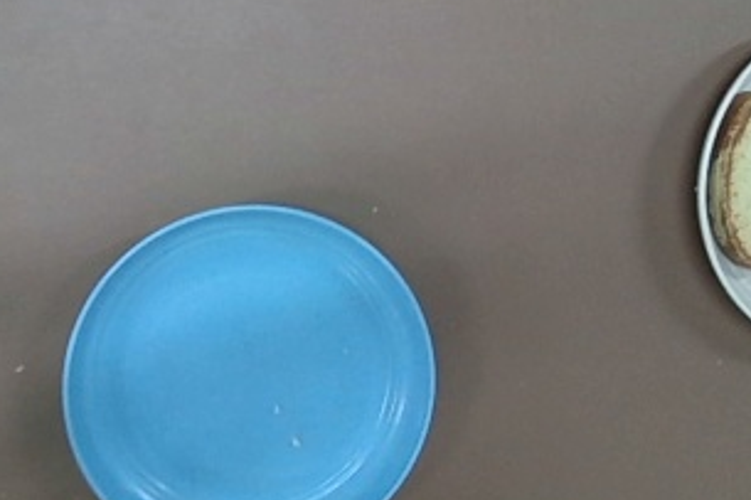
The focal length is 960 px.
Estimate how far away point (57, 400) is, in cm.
52.0
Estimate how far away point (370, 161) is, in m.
0.523
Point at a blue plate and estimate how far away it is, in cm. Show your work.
Position in the image: (249, 358)
Edge pixels: (65, 386), (434, 386)
Size in the image = 434 − 65 = 369 px
Physical size ≈ 19.9 cm
Depth = focal length × physical size ÷ size in the image = 960 × 19.9 ÷ 369 = 51.8 cm
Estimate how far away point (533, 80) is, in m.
0.527
